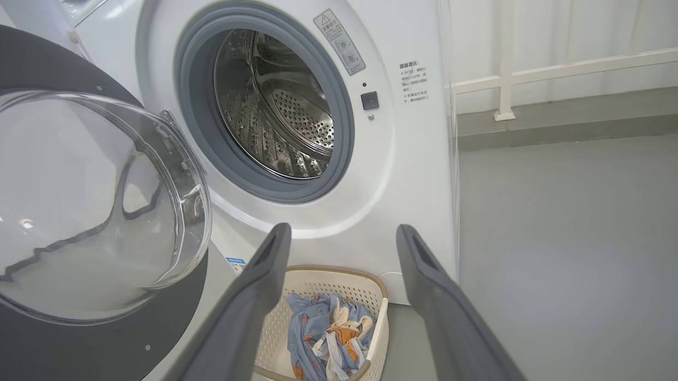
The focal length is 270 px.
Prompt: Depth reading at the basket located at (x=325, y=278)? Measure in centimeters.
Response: Maybe 56.4 cm.

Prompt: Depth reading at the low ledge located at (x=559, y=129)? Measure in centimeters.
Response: Maybe 90.3 cm.

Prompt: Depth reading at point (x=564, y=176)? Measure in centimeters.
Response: Maybe 79.9 cm.

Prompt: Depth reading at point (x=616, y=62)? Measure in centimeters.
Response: Maybe 81.6 cm.

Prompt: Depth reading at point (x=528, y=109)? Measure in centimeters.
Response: Maybe 103.1 cm.

